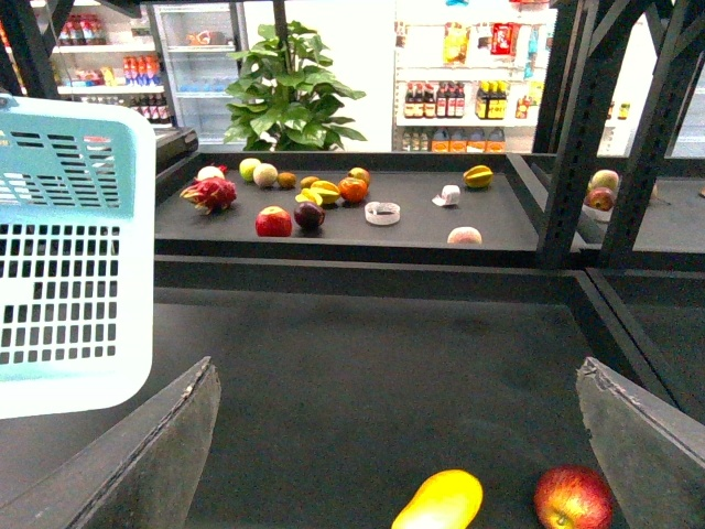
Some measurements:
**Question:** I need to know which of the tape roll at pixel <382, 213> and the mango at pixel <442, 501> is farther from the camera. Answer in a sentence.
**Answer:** The tape roll is the farther one.

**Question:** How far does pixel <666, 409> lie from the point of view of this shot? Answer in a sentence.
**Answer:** The camera is 7.9cm from pixel <666, 409>.

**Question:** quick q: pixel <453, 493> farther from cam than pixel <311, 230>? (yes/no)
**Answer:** no

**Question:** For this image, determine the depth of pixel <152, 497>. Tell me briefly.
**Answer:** 7.0cm or so.

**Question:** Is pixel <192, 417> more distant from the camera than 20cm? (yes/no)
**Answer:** no

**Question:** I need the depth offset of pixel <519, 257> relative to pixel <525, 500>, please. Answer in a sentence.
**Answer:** Pixel <519, 257> sits 39.2cm further back.

